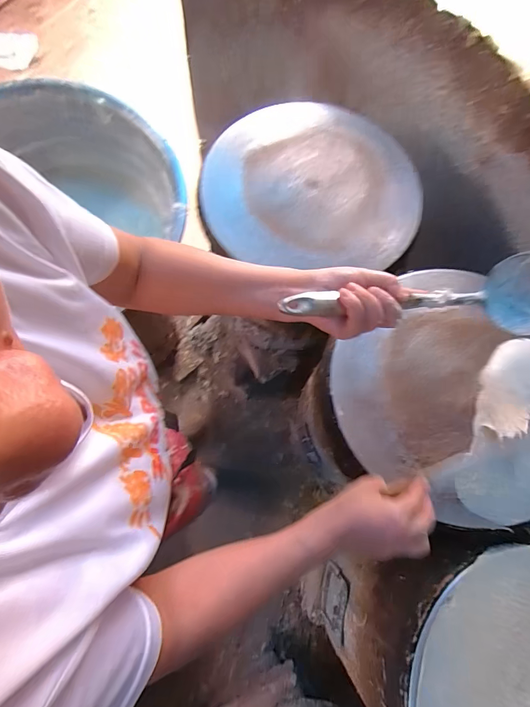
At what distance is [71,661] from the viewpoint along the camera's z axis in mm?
194

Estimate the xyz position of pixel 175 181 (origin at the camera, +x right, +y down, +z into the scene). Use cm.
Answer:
(-18.5, -35.6, 75.9)

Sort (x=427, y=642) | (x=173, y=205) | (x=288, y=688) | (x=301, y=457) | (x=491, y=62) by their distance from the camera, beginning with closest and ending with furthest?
(x=427, y=642) → (x=491, y=62) → (x=173, y=205) → (x=288, y=688) → (x=301, y=457)

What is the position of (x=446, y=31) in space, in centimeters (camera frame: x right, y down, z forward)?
(30.7, -54.4, 61.9)

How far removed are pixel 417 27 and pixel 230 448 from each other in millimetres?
1237

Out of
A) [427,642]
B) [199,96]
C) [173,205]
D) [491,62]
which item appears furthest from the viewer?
[199,96]

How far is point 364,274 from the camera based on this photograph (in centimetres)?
37.9

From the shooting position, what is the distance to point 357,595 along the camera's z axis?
0.686 metres

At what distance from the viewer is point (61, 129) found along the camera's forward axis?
89.5cm

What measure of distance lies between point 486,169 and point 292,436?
811 mm

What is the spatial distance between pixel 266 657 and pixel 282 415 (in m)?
0.720

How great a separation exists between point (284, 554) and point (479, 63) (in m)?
0.794

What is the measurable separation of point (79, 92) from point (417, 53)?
28.57 inches

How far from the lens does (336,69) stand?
2.762 ft

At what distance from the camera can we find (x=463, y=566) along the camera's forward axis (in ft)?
1.587

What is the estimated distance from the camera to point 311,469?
1288mm

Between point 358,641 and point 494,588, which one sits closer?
point 494,588

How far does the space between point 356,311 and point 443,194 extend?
618mm

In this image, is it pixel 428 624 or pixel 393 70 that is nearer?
pixel 428 624

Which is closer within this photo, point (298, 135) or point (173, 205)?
point (298, 135)

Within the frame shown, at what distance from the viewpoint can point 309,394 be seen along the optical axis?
805 millimetres

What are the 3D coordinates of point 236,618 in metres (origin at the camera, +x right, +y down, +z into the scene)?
(-0.026, 0.244, 0.338)

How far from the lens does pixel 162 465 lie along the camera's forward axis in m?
0.362
